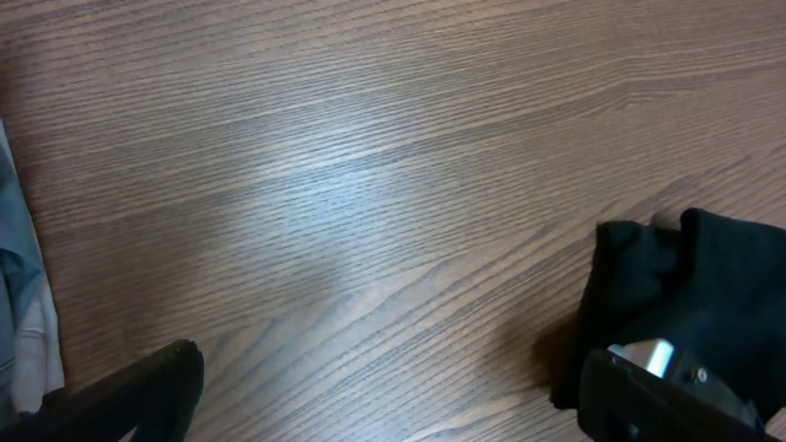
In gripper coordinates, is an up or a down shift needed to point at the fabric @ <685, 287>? down
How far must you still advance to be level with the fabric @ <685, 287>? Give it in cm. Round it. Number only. 20
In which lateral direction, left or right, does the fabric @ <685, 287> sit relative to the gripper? right
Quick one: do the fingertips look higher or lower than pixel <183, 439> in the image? higher
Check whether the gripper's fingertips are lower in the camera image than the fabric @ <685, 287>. yes
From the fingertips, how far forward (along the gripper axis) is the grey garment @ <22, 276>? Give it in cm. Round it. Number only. 9
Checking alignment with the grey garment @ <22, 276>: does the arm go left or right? left
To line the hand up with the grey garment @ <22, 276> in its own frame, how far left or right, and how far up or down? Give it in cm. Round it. left by 18, then down by 4
